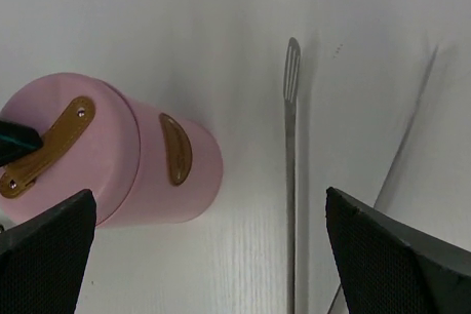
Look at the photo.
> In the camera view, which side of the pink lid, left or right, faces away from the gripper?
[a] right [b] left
b
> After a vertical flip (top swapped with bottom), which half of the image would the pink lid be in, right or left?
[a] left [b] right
a
